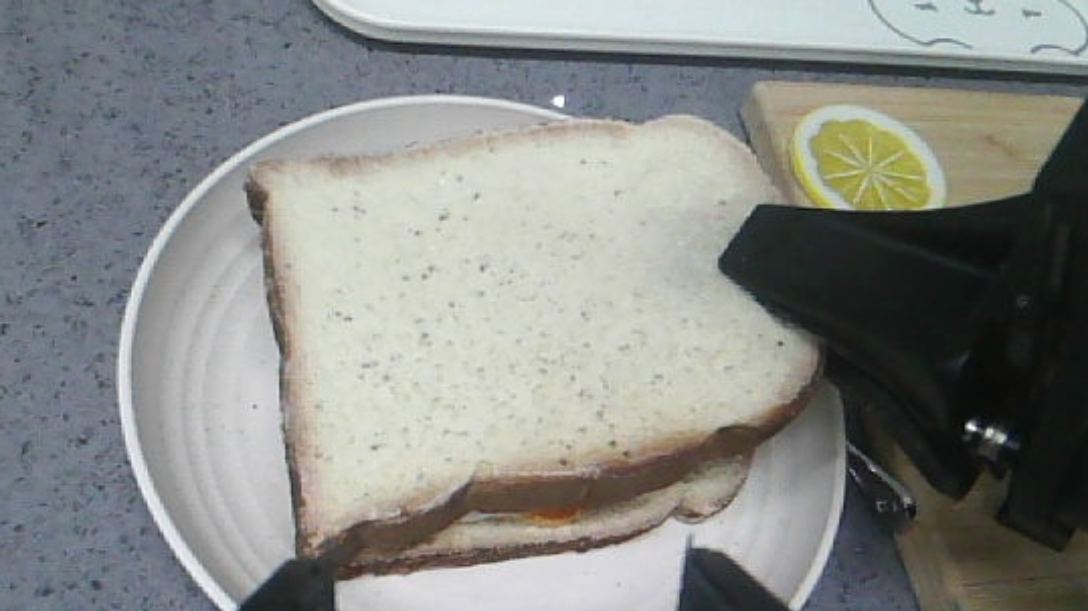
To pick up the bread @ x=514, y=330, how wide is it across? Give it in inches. 4.7 in
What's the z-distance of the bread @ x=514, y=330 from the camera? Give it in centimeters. 24.7 cm
